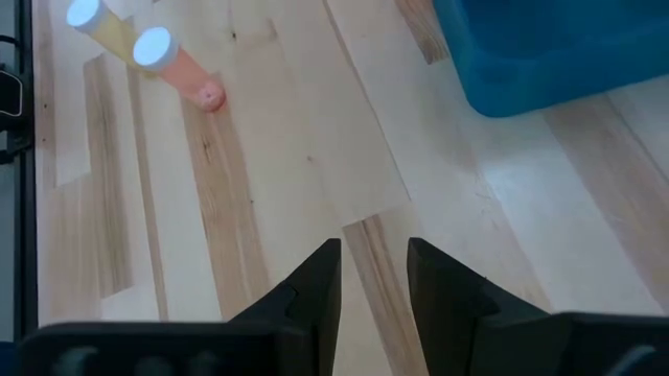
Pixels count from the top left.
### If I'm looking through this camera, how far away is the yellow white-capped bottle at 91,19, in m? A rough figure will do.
about 0.22 meters

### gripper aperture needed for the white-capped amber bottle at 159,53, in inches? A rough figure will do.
about 1 inch

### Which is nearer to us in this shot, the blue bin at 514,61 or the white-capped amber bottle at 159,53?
the blue bin

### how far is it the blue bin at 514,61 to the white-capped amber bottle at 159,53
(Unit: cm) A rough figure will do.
about 19 centimeters

